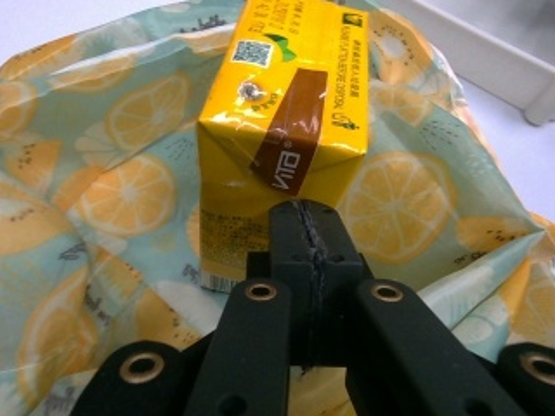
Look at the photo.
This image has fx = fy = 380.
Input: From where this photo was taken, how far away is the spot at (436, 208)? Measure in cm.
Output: 14.5 cm.
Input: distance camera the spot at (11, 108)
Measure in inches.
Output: 5.3 in.
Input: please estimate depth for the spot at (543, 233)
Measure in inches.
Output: 4.7 in.
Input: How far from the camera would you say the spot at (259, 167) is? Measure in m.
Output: 0.094 m.
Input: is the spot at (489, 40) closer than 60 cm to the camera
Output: Yes.
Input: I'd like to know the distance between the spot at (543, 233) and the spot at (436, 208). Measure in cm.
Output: 3.5 cm.
